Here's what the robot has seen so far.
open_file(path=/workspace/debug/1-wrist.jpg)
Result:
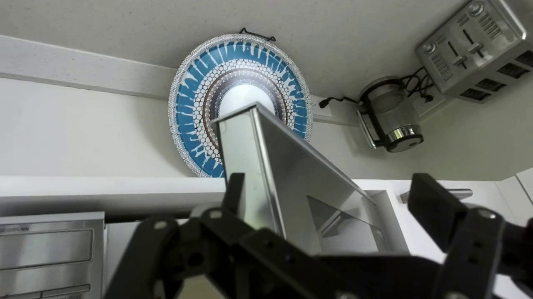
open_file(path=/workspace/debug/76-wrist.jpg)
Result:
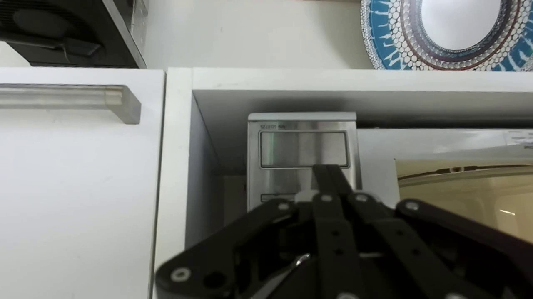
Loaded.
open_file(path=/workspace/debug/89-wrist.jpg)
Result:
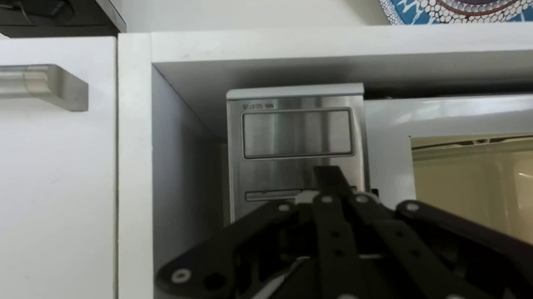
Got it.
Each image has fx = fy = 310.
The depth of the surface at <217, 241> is 10cm.
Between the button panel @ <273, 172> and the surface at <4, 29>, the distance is 50cm.
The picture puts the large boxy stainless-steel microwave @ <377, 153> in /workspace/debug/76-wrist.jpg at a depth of 27cm.
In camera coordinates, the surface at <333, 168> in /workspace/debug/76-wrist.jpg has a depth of 16cm.
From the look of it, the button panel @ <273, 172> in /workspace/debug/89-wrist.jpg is 18cm from the camera.
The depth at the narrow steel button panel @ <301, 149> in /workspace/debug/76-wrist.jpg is 23cm.
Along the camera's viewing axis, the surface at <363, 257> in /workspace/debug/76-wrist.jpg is 10cm out.
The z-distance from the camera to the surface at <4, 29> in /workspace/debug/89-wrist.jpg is 44cm.
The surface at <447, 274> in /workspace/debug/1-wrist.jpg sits 8cm from the camera.
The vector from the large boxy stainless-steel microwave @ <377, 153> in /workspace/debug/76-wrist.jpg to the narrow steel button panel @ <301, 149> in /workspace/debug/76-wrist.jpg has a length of 8cm.
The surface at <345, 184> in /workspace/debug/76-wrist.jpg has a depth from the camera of 14cm.
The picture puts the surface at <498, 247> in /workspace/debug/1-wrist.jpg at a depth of 9cm.
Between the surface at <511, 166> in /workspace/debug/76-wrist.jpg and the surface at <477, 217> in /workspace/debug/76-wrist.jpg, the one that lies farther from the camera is the surface at <477, 217> in /workspace/debug/76-wrist.jpg.
